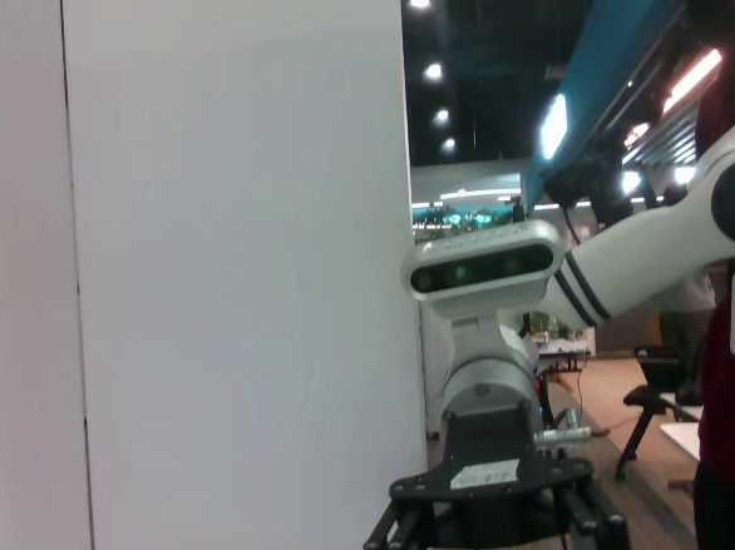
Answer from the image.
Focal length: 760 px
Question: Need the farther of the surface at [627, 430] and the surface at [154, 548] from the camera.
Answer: I think the surface at [627, 430].

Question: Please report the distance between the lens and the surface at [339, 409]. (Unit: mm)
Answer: About 842 mm.

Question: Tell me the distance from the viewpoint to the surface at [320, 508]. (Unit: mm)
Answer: 852 mm, roughly.

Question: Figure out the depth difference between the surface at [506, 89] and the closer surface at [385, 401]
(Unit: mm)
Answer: The surface at [506, 89] sits 4736 mm further back.

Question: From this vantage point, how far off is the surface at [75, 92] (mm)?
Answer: Around 901 mm.

